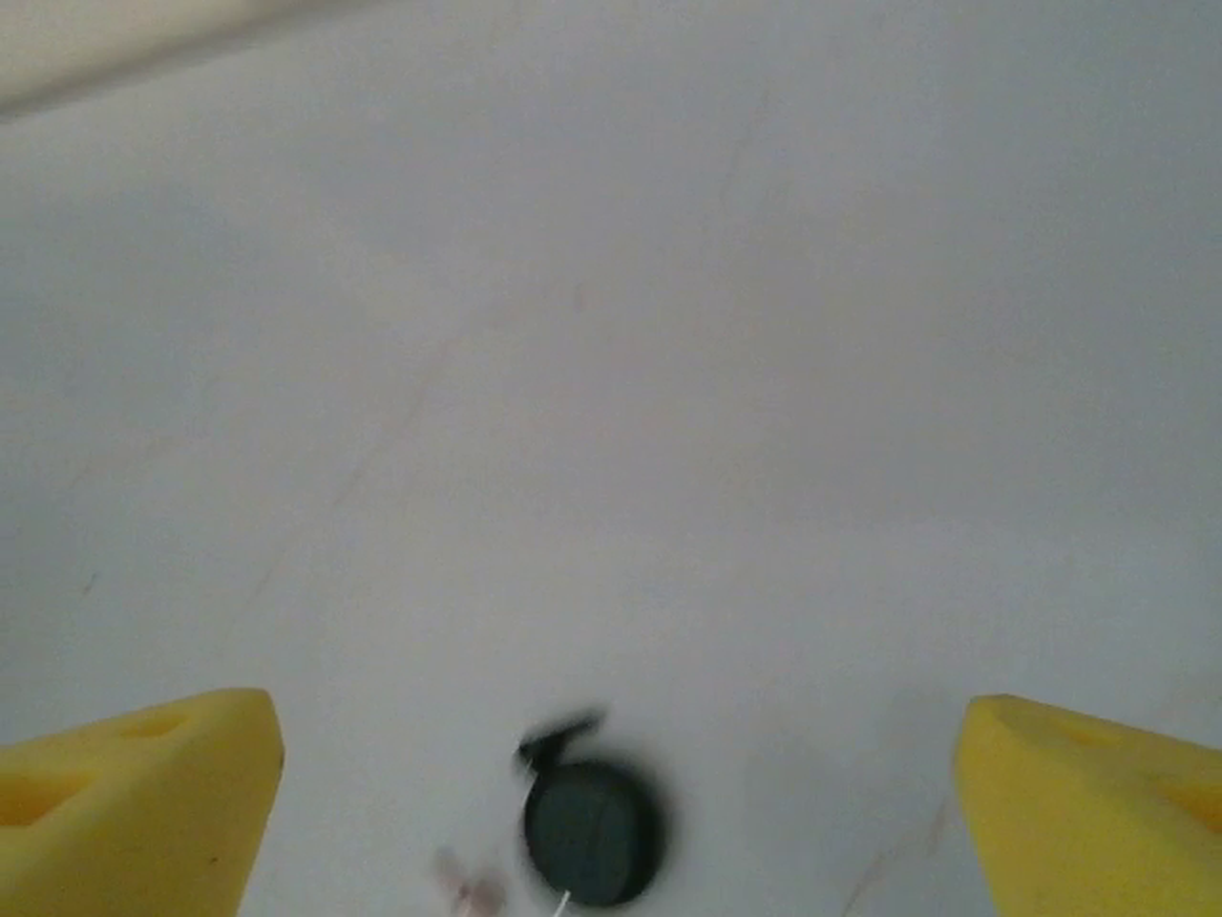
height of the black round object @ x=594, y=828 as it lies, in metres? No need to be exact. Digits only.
0.02
